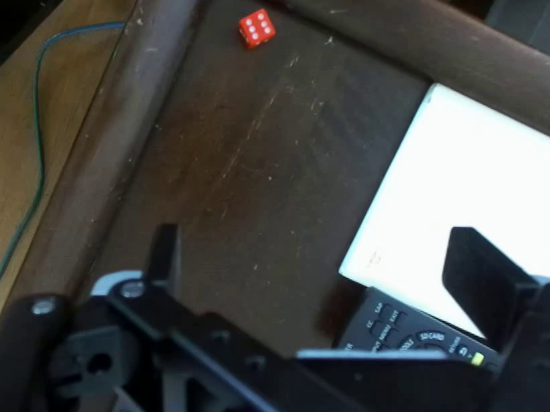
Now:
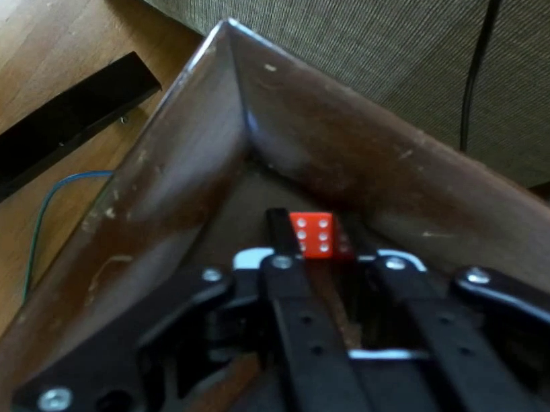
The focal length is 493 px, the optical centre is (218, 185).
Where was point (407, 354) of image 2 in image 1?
on the gripper
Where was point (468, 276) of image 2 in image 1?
on the gripper
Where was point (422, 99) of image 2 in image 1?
out of view
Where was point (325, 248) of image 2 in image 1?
[272, 30]
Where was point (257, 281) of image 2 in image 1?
on the gripper
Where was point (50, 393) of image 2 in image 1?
on the gripper
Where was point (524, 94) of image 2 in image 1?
out of view
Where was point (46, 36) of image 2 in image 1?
out of view
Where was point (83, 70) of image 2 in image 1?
out of view
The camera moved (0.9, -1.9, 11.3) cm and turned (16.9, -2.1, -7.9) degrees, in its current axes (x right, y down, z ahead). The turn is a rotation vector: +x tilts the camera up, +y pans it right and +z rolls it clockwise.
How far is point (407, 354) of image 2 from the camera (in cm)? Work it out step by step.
Match in image 1: it moves with the camera, so can't triangulate
Estimated depth ≈ 9.6 cm
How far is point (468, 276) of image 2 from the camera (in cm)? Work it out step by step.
Match in image 1: it moves with the camera, so can't triangulate
Estimated depth ≈ 11.9 cm
